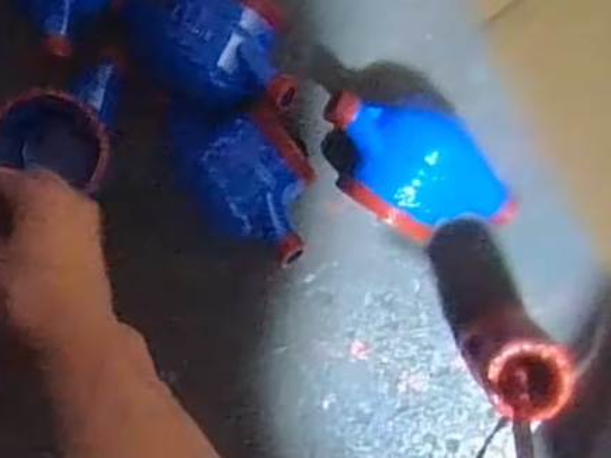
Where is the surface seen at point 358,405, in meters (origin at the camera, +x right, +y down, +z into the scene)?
(0.042, 0.137, 0.633)

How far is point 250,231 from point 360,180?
0.083 metres

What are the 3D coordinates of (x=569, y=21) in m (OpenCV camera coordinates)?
(0.192, -0.151, 0.589)

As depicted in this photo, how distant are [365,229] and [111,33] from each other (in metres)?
0.237

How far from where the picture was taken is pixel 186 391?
0.638 meters

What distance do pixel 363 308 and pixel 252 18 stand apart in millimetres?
232

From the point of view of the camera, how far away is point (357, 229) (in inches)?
24.48

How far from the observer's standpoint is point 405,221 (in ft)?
1.916

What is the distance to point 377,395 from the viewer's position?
63.2 centimetres

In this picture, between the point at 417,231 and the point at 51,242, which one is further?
the point at 417,231

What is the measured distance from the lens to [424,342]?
62.8 cm

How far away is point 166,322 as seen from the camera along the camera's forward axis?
2.097 feet

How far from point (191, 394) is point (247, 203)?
0.173 m

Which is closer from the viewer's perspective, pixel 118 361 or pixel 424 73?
pixel 118 361

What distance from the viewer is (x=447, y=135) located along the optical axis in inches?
22.49

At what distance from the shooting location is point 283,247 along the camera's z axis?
1.838 ft

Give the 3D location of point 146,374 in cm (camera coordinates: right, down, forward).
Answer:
(-8.0, 7.3, 41.3)

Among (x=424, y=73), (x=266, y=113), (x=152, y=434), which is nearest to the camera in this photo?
(x=152, y=434)

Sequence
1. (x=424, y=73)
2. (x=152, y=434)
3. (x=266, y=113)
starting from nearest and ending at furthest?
(x=152, y=434) → (x=266, y=113) → (x=424, y=73)

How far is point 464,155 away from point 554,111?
8.5cm

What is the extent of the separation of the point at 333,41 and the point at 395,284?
0.191 meters

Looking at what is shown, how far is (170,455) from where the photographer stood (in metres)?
0.355

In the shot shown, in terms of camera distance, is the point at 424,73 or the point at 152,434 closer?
the point at 152,434
